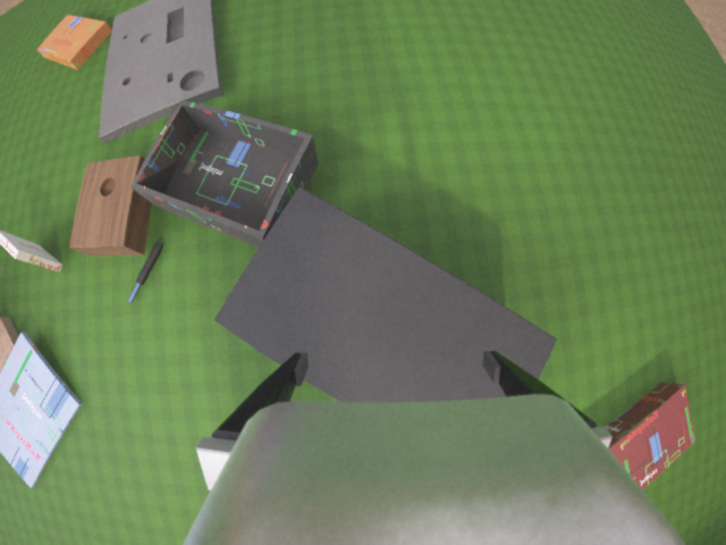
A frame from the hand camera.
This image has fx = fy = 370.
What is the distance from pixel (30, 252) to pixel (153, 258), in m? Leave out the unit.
0.122
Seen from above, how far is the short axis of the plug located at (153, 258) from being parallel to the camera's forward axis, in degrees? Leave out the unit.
62
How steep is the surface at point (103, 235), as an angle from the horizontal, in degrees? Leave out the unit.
0
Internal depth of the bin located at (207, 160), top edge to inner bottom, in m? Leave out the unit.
0.038
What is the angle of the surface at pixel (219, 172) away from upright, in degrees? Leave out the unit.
90
